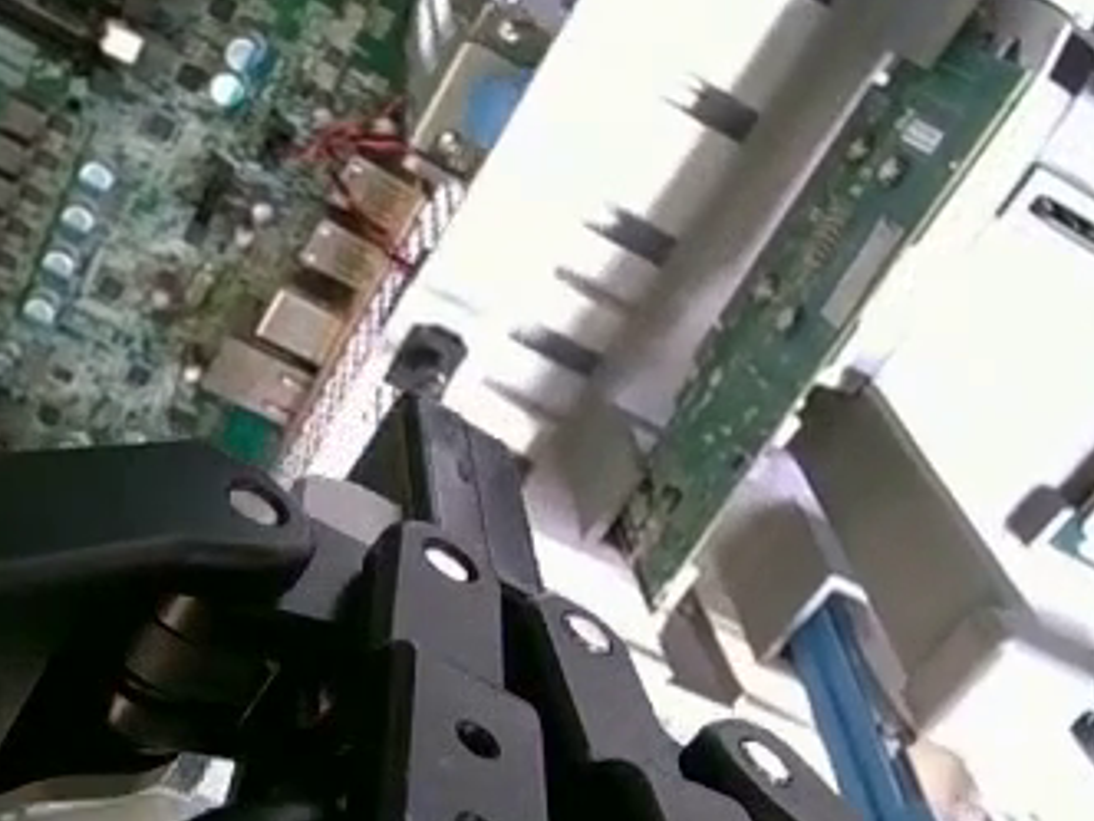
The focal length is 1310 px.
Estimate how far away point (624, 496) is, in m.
0.357
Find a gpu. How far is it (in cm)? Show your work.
Location: (822, 258)
Edge pixels: (622, 546), (991, 27)
Apparent size = sqrt((991 - 622)^2 + (546 - 27)^2) = 637 px
Physical size ≈ 15.1 cm
Depth = focal length * physical size / apparent size = 1310 * 15.1 / 637 = 31.1 cm
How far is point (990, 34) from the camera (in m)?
0.290
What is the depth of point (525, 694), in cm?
11.8
